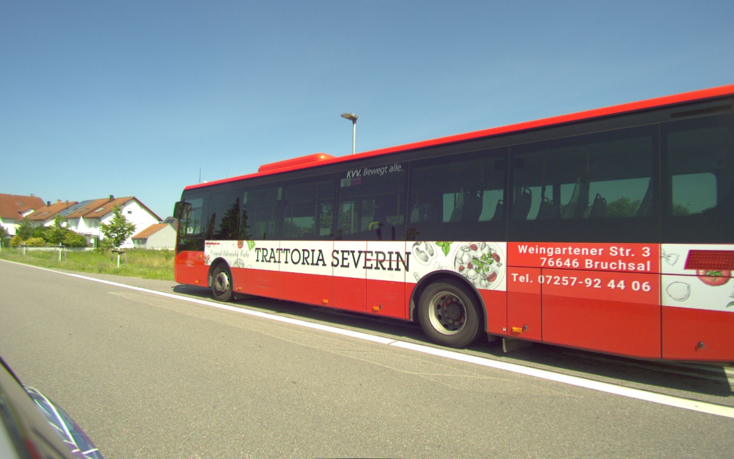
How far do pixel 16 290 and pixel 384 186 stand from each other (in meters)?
11.2

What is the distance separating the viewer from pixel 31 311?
7.93m

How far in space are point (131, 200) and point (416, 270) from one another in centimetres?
8454

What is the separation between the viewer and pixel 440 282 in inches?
239

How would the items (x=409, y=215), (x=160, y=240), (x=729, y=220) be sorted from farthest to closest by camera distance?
(x=160, y=240), (x=409, y=215), (x=729, y=220)

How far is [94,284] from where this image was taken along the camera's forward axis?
13.0m

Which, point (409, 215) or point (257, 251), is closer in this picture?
point (409, 215)

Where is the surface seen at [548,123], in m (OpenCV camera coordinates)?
(2.27, -1.24, 4.65)

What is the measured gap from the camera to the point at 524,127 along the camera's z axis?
15.7 feet

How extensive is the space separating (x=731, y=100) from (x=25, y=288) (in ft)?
53.6

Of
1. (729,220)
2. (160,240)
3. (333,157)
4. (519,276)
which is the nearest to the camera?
(729,220)

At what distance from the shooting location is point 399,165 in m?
5.89

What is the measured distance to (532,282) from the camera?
4521 millimetres

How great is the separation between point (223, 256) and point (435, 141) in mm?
5828

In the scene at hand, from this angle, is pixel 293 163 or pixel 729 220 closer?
pixel 729 220

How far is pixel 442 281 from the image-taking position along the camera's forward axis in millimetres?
6083

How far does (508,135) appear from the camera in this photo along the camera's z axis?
4902 mm

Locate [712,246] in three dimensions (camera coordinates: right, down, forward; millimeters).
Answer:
(3290, 163, 3580)

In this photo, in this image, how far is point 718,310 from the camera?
349cm

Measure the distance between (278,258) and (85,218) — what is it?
276 feet

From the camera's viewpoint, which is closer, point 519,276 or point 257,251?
point 519,276

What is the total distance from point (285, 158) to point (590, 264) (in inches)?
234

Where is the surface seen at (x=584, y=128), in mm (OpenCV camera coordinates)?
(2495, -1084, 4265)
